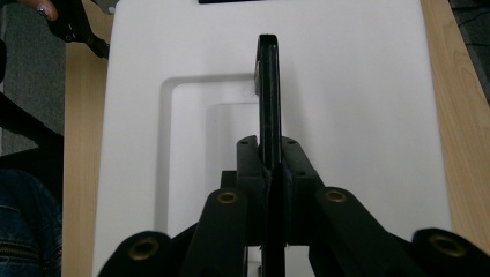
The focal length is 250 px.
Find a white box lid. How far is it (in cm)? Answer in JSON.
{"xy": [357, 87], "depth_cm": 12.7}
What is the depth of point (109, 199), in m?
0.119
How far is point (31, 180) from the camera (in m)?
0.397
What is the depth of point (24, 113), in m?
0.498
